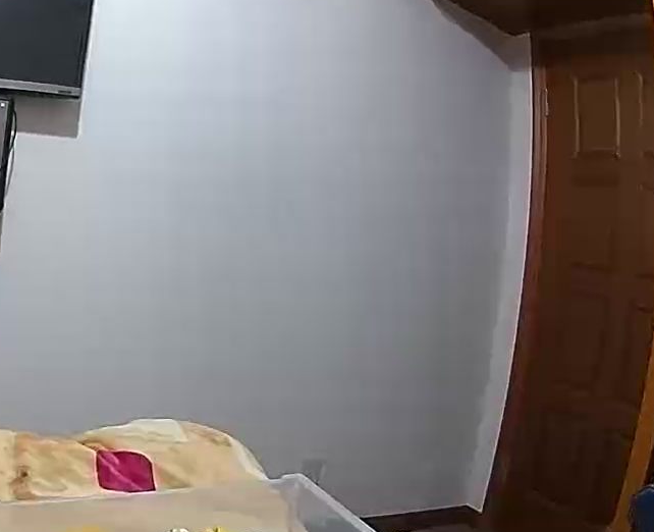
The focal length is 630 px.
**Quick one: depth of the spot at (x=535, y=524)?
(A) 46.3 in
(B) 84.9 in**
(B) 84.9 in

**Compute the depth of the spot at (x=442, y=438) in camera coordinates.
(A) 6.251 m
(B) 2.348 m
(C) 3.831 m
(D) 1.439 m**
(B) 2.348 m

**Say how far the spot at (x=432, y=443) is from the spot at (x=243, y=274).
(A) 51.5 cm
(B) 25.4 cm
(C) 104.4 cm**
(C) 104.4 cm

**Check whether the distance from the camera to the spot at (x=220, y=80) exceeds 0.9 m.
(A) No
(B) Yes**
(B) Yes

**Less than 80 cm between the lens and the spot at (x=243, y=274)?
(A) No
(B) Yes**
(A) No

